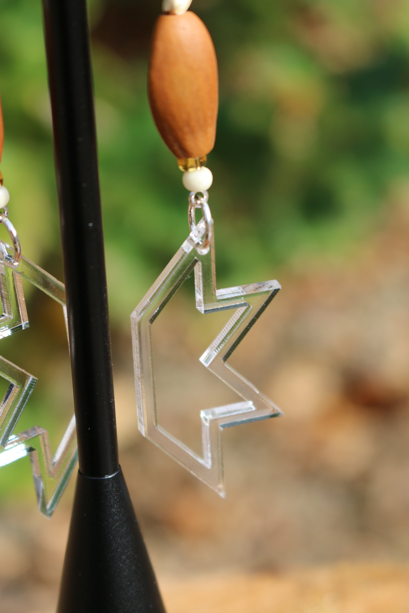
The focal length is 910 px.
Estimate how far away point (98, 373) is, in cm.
12.4
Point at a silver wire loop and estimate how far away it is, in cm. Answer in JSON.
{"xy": [205, 213], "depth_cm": 12.7}
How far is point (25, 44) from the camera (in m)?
0.177
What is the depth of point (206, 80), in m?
0.120
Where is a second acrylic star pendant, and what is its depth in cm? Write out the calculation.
Location: (211, 358)
Edges: (202, 480), (204, 193)
Apparent span = √((204 - 202)² + (480 - 193)²) = 287 px
Physical span ≈ 4.3 cm
Distance = focal length × physical span / apparent span = 910 × 4.3 / 287 = 13.6 cm
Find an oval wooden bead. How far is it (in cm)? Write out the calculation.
Location: (184, 84)
Edges: (178, 15), (189, 157)
Apparent span = √((189 - 178)² + (157 - 15)²) = 142 px
Physical span ≈ 1.9 cm
Distance = focal length × physical span / apparent span = 910 × 1.9 / 142 = 12.2 cm
